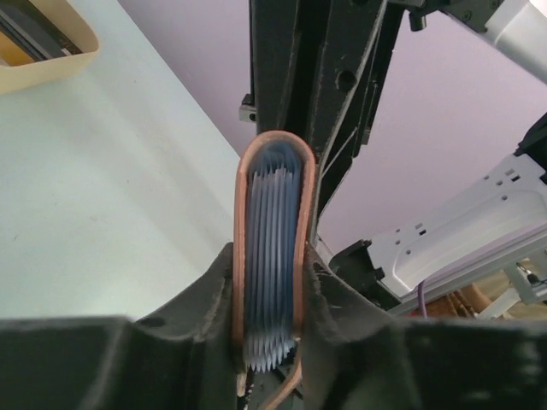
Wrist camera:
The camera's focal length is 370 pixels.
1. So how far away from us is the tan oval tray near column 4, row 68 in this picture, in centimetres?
Approximately 27.8 centimetres.
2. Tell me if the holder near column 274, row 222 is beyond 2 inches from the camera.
Yes.
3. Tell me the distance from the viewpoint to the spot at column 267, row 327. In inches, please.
Approximately 4.3 inches.
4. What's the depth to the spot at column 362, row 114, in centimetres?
Approximately 18.7 centimetres.
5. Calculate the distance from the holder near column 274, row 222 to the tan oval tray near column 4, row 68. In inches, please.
Approximately 11.2 inches.
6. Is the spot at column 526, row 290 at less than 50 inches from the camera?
Yes.
